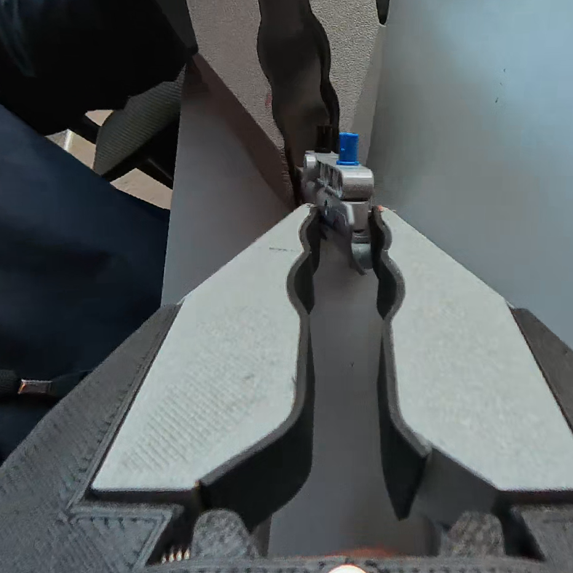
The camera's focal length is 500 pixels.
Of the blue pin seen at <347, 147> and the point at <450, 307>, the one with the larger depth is the blue pin seen at <347, 147>.
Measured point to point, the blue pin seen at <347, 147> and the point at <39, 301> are 24 centimetres apart.
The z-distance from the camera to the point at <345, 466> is 16 centimetres.
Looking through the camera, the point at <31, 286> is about 31 centimetres away.
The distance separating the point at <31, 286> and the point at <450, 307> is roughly 28 centimetres.
